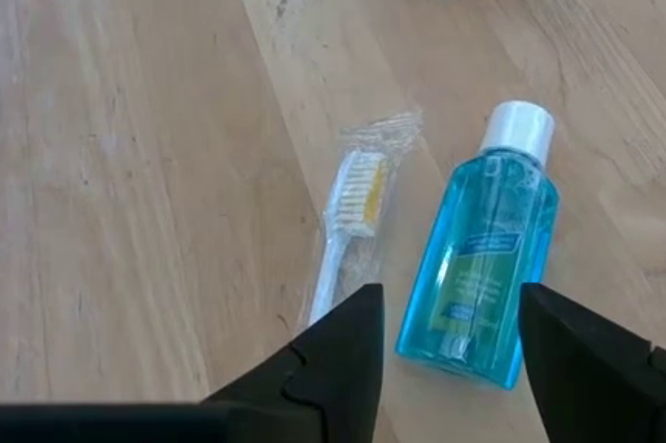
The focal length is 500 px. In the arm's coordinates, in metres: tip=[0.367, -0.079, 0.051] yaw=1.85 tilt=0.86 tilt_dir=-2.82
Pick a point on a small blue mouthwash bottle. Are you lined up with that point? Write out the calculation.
Small blue mouthwash bottle: pixel (473, 264)
Spot straight below the gripper: (446, 337)
Gap right in the picture ≈ 0.008 m
Gap up in the picture ≈ 0.021 m
Picture right, in the arm's axes = (cos(yaw), sin(yaw)) = (cos(1.85), sin(1.85)) = (-0.276, 0.961)
Picture up, in the arm's axes = (-sin(yaw), cos(yaw)) = (-0.961, -0.276)
Move = gap right × picture right + gap up × picture up = 0.008 × (-0.276, 0.961) + 0.021 × (-0.961, -0.276) = (-0.022, 0.002) m
New position = tip + move = (0.367, -0.079) + (-0.022, 0.002) = (0.345, -0.077) m
Length of the move = √((-0.022)² + 0.002²) = 0.022 m
Lined up (within 0.02 m)? 0.022 ≥ 0.02, so no
